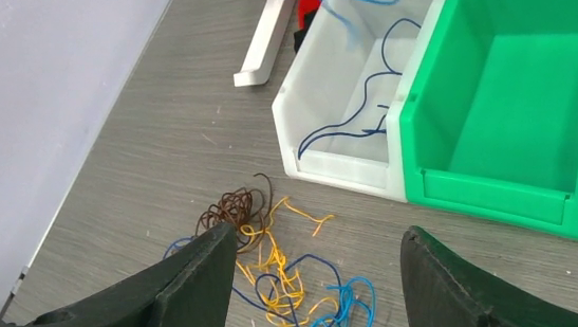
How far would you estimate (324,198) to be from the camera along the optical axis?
40.9 cm

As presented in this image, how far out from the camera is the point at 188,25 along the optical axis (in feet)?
2.321

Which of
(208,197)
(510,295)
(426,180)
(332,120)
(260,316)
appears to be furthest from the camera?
(208,197)

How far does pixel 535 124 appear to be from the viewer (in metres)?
0.324

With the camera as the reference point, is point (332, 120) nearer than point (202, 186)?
Yes

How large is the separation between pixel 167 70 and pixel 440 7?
457 mm

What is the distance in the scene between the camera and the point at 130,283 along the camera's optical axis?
0.097 meters

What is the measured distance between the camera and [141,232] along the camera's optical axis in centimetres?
54.4

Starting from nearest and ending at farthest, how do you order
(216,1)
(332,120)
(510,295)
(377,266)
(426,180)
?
1. (510,295)
2. (426,180)
3. (377,266)
4. (332,120)
5. (216,1)

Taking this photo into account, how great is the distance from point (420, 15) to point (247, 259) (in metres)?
0.269

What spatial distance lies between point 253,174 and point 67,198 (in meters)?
0.351

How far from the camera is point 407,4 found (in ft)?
1.287

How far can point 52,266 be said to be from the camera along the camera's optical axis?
2.043 feet

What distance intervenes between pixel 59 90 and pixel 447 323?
31.00 inches

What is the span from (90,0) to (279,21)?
0.400 m

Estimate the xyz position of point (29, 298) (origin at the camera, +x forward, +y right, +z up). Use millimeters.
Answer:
(619, -341, -179)

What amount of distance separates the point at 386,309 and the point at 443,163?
0.117 meters

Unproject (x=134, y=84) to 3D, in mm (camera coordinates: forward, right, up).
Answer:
(721, -233, 120)

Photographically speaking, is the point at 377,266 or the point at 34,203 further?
the point at 34,203

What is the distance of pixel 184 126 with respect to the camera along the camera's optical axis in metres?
0.590

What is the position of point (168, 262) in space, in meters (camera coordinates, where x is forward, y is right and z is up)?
(0.109, -0.028, -0.023)

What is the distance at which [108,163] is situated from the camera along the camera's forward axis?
0.659 meters

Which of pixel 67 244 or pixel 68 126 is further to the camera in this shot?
pixel 68 126
